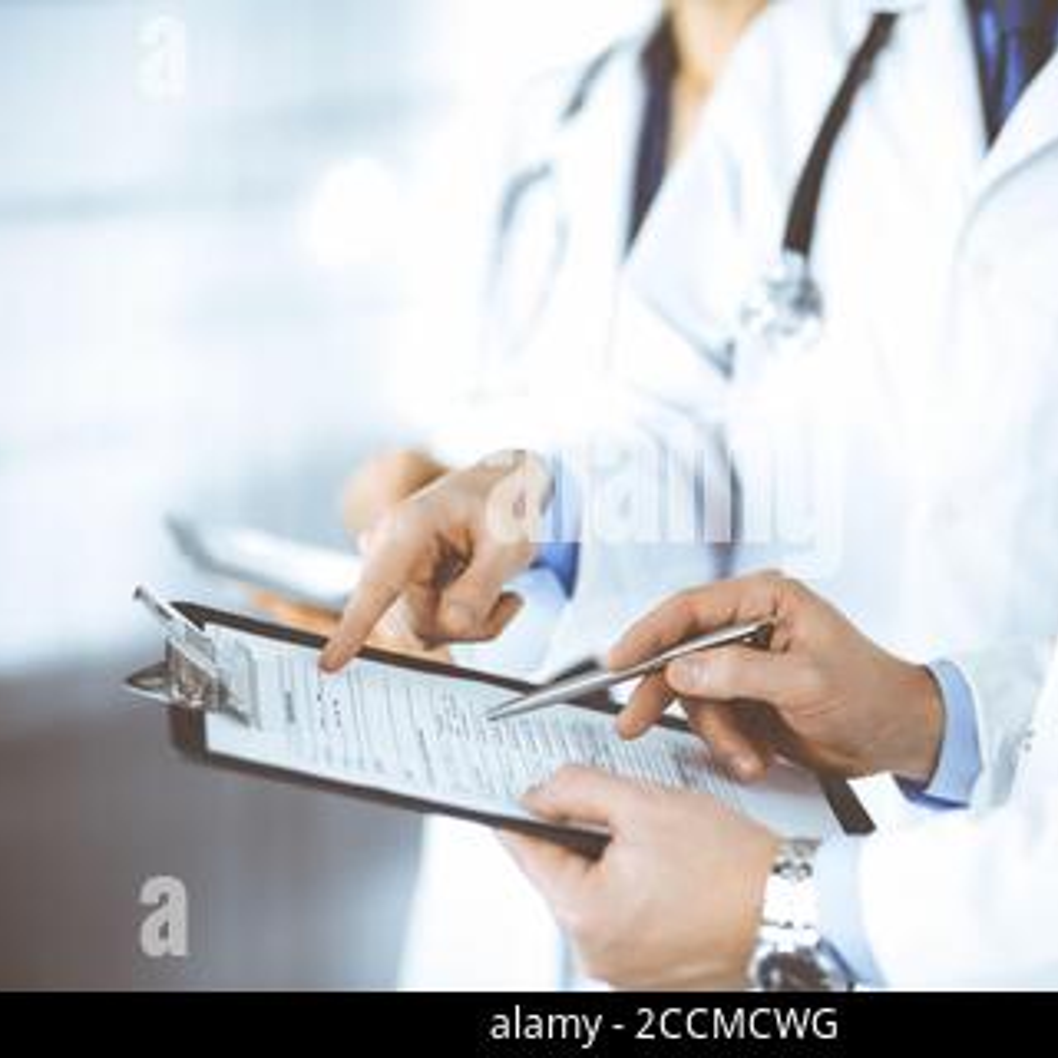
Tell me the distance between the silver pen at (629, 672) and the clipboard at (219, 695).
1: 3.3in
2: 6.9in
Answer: 2: 6.9in
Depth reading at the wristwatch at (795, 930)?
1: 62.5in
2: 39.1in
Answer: 2: 39.1in
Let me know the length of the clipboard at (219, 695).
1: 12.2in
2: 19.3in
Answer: 1: 12.2in
